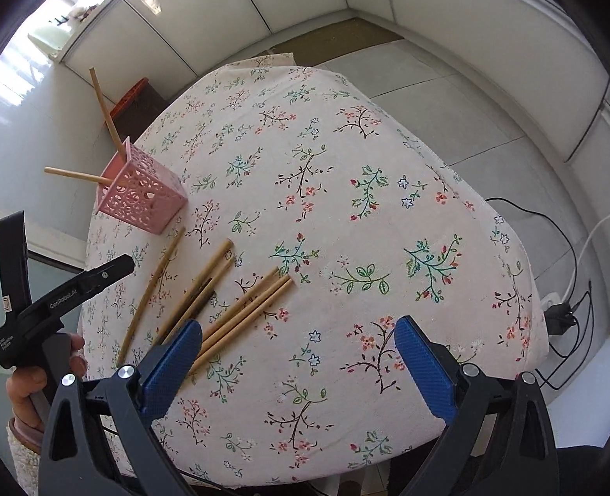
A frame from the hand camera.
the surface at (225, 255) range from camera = 226 mm
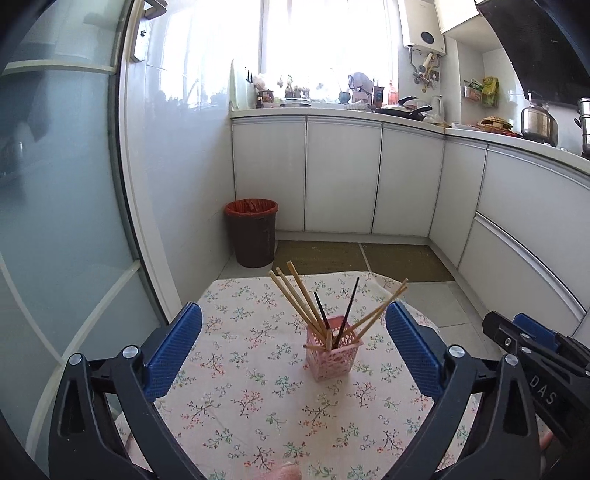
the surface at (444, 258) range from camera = 1128 mm
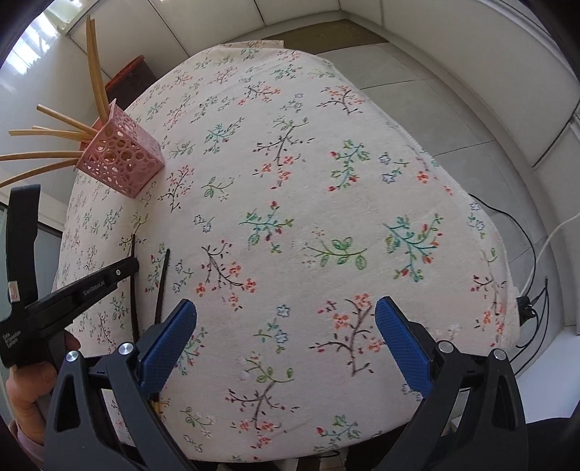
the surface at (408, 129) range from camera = 450 mm
